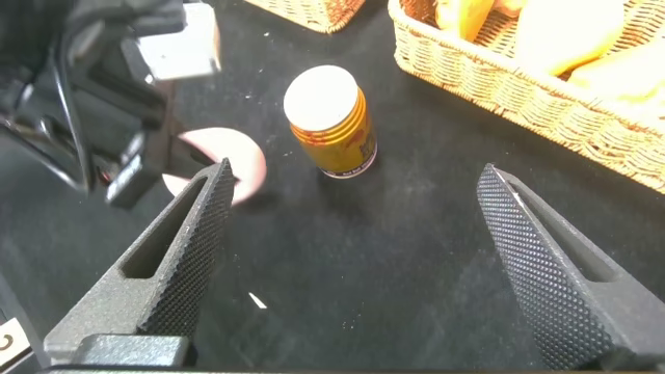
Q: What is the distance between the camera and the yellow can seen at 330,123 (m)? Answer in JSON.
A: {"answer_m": 0.252}
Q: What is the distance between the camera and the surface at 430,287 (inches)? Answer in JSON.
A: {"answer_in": 10.9}
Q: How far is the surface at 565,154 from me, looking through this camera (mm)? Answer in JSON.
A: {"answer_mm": 284}
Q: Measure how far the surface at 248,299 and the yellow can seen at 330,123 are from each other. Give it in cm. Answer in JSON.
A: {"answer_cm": 18.4}
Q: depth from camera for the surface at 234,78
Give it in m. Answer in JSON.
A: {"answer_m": 0.420}
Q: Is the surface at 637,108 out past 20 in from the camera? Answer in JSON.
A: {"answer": false}
